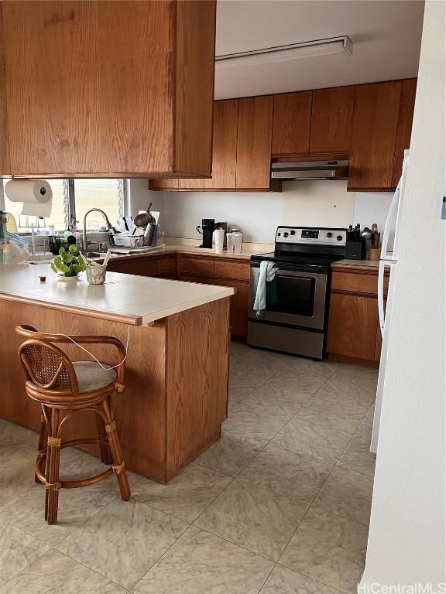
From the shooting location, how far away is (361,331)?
375 cm

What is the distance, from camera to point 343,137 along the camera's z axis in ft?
12.8

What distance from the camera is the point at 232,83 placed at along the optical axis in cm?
388

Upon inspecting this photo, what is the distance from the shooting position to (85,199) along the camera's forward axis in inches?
180

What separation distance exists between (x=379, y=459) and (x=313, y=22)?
236cm

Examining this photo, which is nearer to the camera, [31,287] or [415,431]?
[415,431]

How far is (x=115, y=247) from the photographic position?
458 centimetres

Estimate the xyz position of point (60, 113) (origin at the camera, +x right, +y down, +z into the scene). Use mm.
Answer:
(-718, -811, 1969)

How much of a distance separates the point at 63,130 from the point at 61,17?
0.46 metres

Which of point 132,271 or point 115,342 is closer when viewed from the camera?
point 115,342

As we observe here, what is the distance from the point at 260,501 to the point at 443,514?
2.96 ft

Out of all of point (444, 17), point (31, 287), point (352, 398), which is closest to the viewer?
point (444, 17)

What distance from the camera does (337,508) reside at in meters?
2.04

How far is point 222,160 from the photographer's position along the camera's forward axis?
14.9 feet

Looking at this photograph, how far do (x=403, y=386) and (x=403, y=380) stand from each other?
18 millimetres

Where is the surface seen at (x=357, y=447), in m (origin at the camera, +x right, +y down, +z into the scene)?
(0.77, 0.87, 2.58)

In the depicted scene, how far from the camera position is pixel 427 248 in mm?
1314

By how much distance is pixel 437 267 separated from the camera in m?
1.31

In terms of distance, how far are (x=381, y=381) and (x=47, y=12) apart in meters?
2.38

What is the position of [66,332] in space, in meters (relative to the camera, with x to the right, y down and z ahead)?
(-0.81, 0.18, 2.33)

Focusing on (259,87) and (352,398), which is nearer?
(352,398)

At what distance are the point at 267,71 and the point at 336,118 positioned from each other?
0.78 metres

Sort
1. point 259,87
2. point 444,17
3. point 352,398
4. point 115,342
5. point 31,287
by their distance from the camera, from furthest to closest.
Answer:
point 259,87
point 352,398
point 31,287
point 115,342
point 444,17
